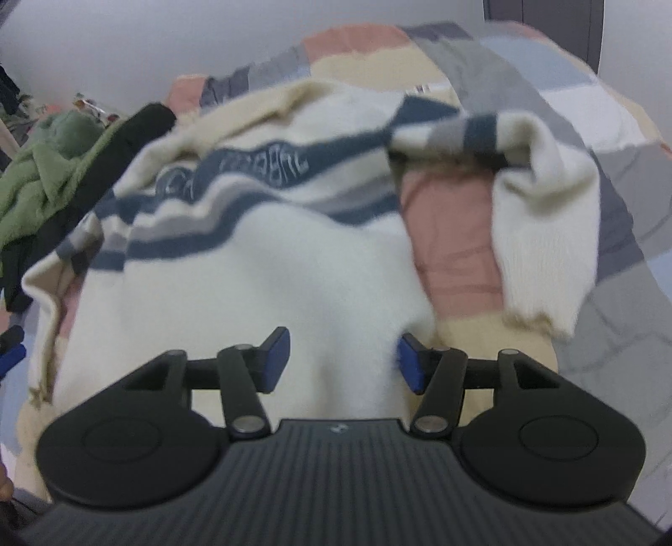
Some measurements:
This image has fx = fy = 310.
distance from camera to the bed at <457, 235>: 279 mm.
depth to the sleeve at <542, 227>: 250 mm.
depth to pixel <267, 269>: 268 mm.
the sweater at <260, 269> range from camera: 272 mm.
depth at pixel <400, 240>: 269 mm.
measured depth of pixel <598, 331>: 186 mm.
